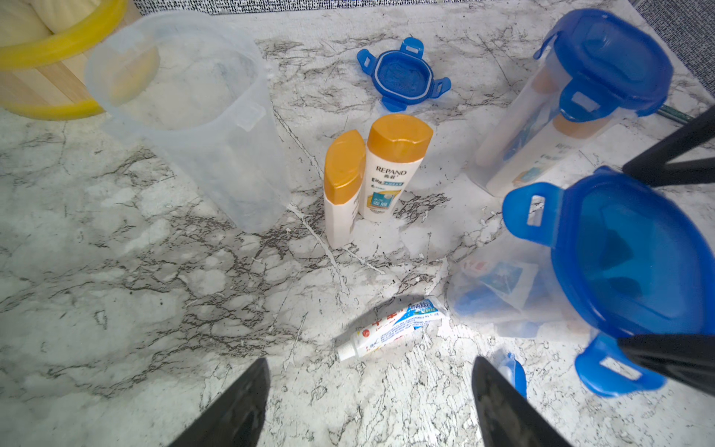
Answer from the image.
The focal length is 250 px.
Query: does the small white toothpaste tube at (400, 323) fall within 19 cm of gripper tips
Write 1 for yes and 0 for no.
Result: 1
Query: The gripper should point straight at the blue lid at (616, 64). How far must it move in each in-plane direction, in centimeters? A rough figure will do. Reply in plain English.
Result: The planar move that aligns the end effector with the blue lid at (616, 64) is 17 cm to the right and 10 cm up.
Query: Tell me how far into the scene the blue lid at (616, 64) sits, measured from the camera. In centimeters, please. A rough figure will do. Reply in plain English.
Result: The picture puts the blue lid at (616, 64) at a depth of 17 cm.
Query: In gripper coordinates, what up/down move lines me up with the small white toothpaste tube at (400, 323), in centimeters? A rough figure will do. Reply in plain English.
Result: The TCP, moving up or down in the gripper's own frame to center on the small white toothpaste tube at (400, 323), needs to go 8 cm down.
